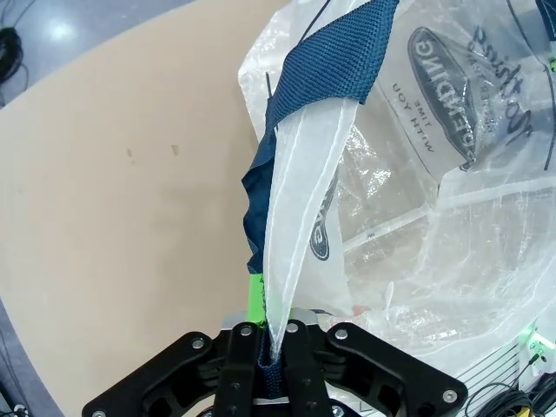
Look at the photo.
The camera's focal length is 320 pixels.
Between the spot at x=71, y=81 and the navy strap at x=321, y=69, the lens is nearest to the navy strap at x=321, y=69.
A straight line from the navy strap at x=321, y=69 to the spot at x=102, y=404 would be 0.13 metres long.
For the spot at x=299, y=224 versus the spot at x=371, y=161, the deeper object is the spot at x=371, y=161.
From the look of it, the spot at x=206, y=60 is 0.35 metres from the camera.
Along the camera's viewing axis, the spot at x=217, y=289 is 0.36 metres out.
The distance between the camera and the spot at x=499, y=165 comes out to 0.23 metres.
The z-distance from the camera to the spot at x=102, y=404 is 0.07 metres.
